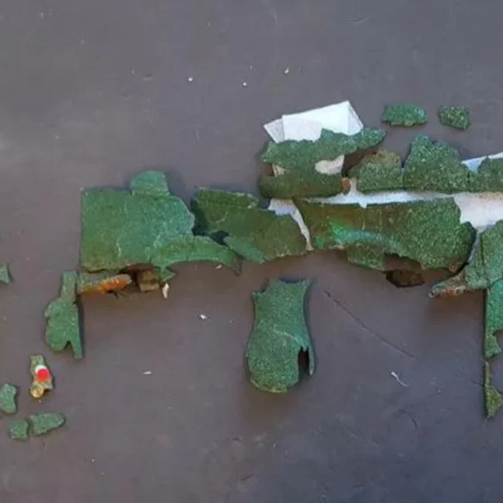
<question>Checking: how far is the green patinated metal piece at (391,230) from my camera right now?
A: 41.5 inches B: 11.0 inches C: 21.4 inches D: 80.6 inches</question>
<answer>A: 41.5 inches</answer>
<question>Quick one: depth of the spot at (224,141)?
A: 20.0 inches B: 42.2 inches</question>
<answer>B: 42.2 inches</answer>
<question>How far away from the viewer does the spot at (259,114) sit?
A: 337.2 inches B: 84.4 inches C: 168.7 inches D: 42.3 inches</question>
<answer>D: 42.3 inches</answer>
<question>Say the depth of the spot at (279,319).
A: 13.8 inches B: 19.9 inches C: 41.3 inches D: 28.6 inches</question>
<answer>C: 41.3 inches</answer>
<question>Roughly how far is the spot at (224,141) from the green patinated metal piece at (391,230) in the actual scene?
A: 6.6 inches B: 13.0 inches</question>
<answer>A: 6.6 inches</answer>
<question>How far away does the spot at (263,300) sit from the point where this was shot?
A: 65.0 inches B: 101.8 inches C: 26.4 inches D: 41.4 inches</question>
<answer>D: 41.4 inches</answer>
